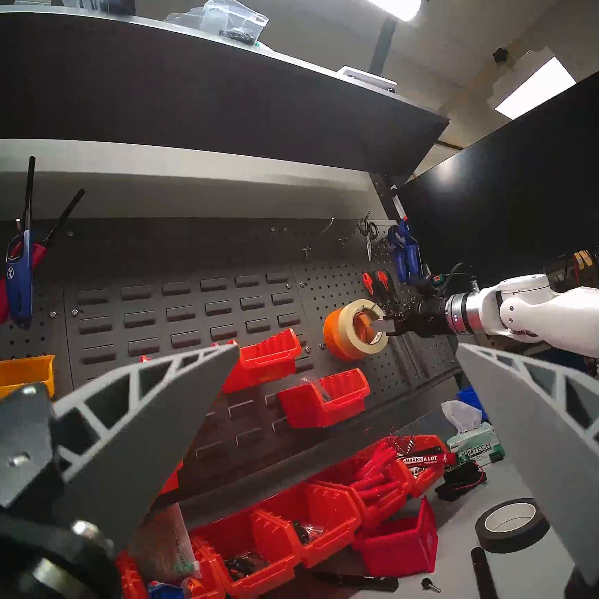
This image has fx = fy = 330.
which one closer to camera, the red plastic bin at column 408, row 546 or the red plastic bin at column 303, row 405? The red plastic bin at column 408, row 546.
